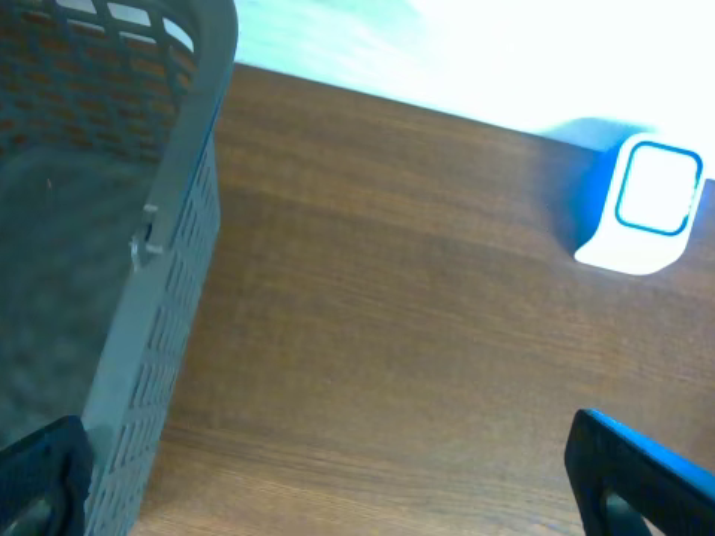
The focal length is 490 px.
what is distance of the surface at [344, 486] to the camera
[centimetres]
Approx. 46.3cm

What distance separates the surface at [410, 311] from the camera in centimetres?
Approx. 51.3cm

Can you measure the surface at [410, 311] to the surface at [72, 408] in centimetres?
Approx. 33.7cm

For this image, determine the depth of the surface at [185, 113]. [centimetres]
Approx. 22.9cm

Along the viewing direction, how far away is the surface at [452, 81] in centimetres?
Approx. 52.8cm

